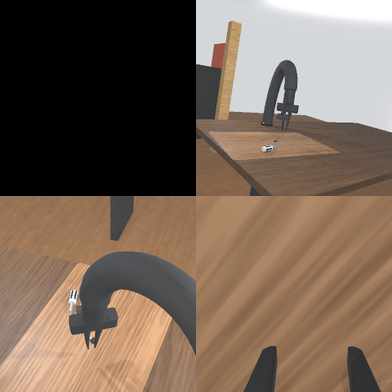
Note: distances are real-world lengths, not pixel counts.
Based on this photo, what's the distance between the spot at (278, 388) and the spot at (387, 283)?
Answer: around 58 mm
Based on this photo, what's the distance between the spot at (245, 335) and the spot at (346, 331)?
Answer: around 36 mm
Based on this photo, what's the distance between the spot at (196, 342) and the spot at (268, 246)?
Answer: around 47 mm
